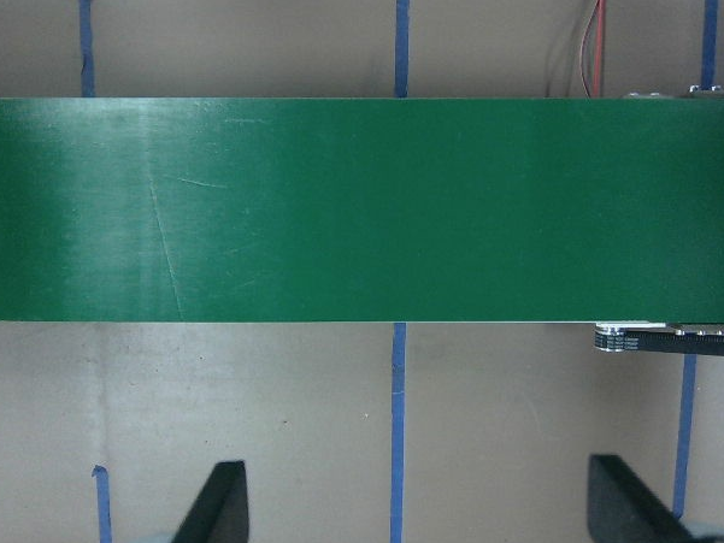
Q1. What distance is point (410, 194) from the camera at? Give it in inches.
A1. 14.5

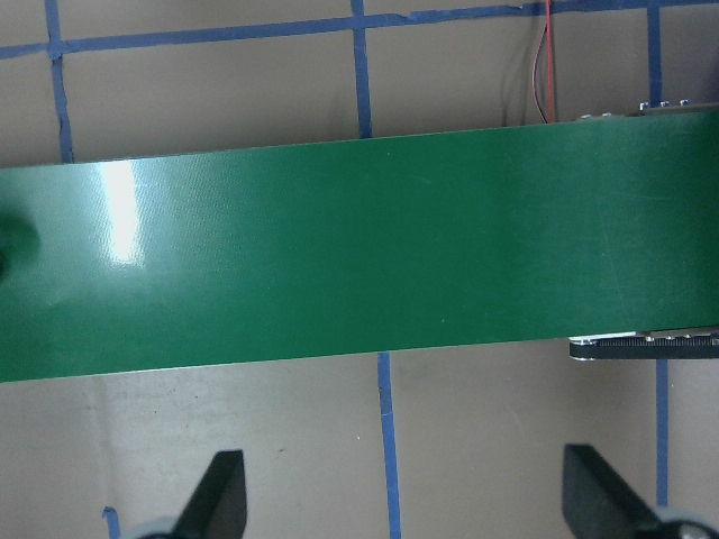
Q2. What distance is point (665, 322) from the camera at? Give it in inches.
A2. 14.6

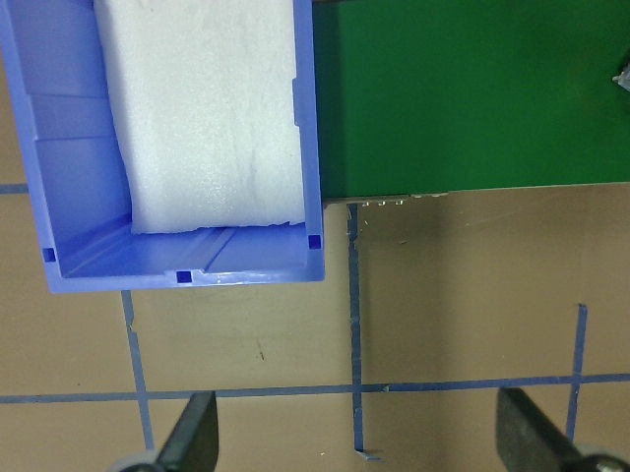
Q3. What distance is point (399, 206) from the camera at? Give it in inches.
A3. 17.9

